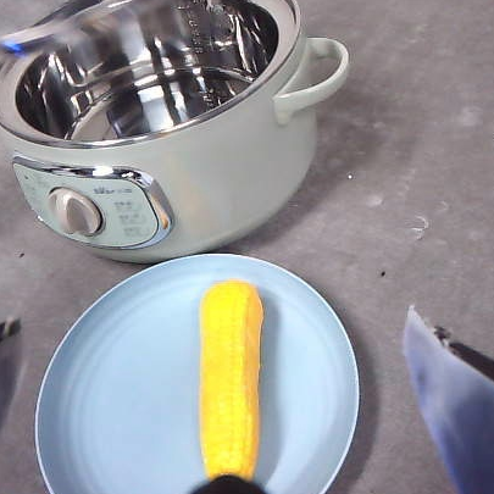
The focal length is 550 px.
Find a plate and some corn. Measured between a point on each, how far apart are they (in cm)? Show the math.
Plate: at (118, 451), depth ~ 33.5 cm
Corn: at (232, 311), depth ~ 35.1 cm
Gap across the image ~ 10.8 cm
Depth gap = 35.1 - 33.5 = 1.6 cm
Distance = sqrt(gap across the image**2 + depth gap**2) = sqrt(10.8**2 + 1.6**2) = 10.9 cm
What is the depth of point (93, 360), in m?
0.377
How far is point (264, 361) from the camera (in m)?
0.356
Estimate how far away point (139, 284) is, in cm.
40.0
